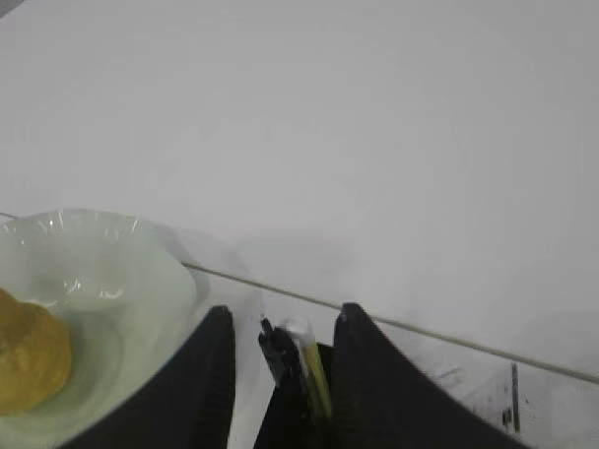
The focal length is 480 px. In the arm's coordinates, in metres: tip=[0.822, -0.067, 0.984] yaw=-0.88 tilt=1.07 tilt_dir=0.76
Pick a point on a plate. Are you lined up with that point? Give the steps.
Plate: at (99, 268)
Where the gripper would land, going straight down: (311, 438)
Error right in the image: about -0.164 m
Error up in the image: about 0.147 m
Image right, in the arm's axes = (cos(yaw), sin(yaw)) = (cos(-0.88), sin(-0.88)) = (0.637, -0.771)
Image up, in the arm's axes = (-sin(yaw), cos(yaw)) = (0.771, 0.637)
Move = error right * image right + error up * image up = -0.164 * (0.637, -0.771) + 0.147 * (0.771, 0.637) = (0.009, 0.220) m
Target = tip + move = (0.822, -0.067) + (0.009, 0.220) = (0.831, 0.153) m
Length of the move = sqrt(0.009^2 + 0.220^2) = 0.220 m
Lined up (within 0.02 m)? 0.220 >= 0.02, so no
